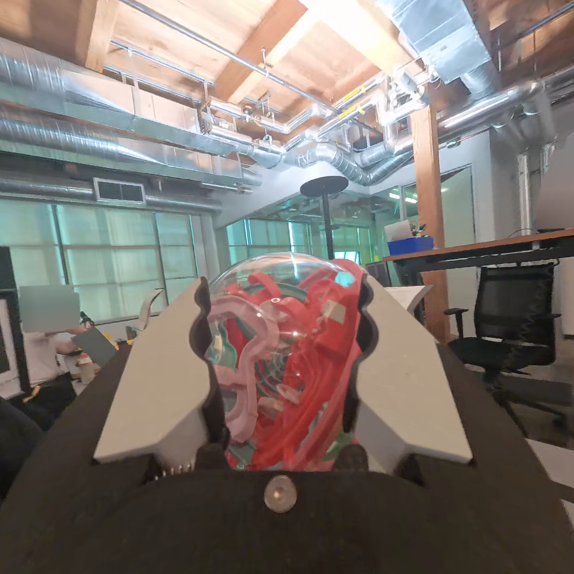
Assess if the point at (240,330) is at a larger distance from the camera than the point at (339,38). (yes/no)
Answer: no
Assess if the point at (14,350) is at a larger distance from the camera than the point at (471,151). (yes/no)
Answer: no
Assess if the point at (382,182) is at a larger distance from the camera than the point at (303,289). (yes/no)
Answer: yes
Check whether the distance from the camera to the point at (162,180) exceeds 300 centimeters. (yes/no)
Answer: yes
